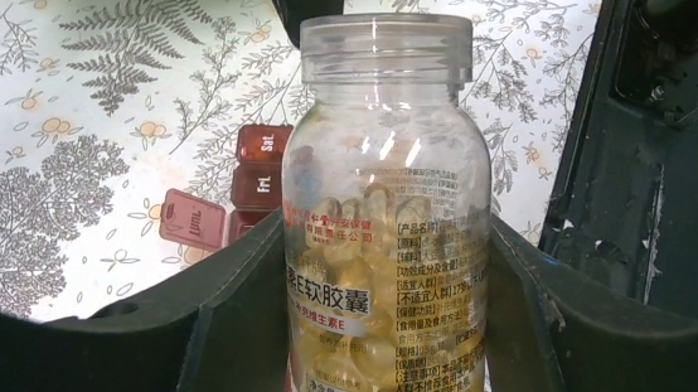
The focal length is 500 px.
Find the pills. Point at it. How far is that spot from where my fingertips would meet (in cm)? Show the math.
Where the fingertips would meet: at (388, 219), depth ≈ 14.9 cm
Pills: at (366, 357), depth ≈ 10.3 cm
Forward = object depth − fingertip depth = 10.3 − 14.9 = -4.6 cm
Right of the fingertips ≈ -0.4 cm
Down from the fingertips ≈ 2.3 cm
Distance = √(forward² + right² + down²) = √((-4.6)² + (-0.4)² + 2.3²) = 5.2 cm
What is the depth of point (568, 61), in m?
0.41
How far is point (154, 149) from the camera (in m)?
0.32
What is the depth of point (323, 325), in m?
0.10
